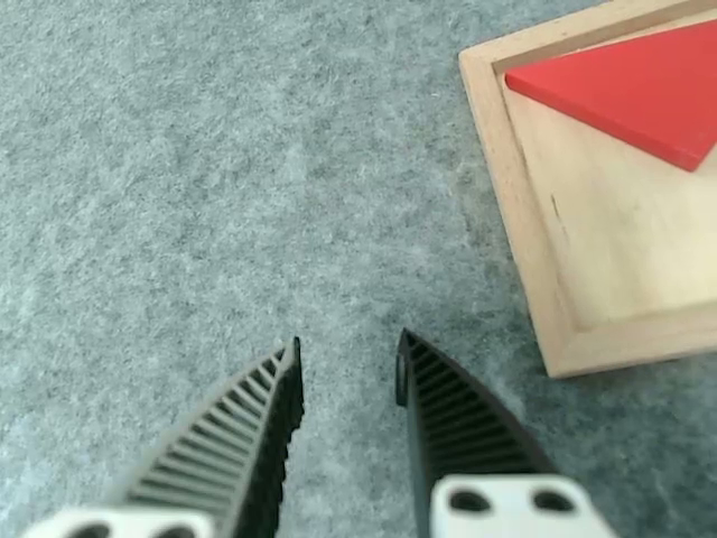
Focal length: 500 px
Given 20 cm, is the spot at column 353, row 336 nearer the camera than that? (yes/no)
Yes.
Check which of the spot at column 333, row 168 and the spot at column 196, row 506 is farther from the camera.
The spot at column 333, row 168.
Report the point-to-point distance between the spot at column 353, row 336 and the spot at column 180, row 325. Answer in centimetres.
6.7 cm.
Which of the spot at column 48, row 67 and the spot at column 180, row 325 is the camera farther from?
The spot at column 48, row 67.
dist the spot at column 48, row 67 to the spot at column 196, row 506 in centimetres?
26.8 cm.
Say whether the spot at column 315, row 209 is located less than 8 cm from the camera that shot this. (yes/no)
No.
